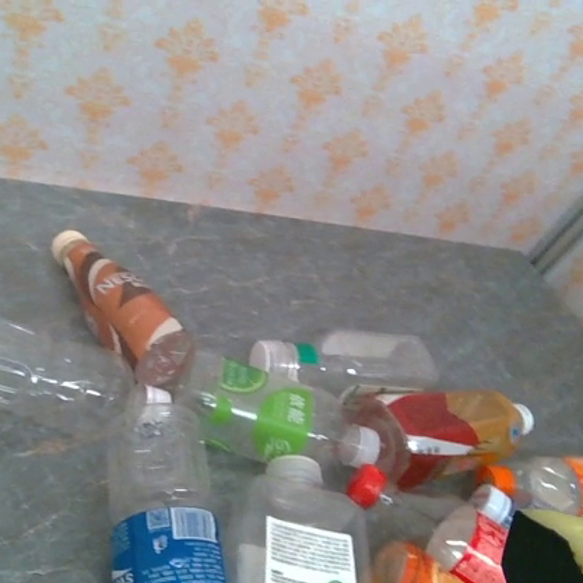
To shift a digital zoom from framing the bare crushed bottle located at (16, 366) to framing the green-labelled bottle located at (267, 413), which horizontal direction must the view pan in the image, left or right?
Right.
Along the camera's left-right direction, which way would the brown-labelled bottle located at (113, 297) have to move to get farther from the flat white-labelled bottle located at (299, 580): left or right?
Left.
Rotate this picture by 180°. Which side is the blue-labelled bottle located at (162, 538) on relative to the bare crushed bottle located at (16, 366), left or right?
Left.
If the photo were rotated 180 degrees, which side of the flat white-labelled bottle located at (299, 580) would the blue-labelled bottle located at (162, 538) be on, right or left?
Right.
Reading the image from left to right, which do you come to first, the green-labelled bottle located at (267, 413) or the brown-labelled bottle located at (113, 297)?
The brown-labelled bottle.
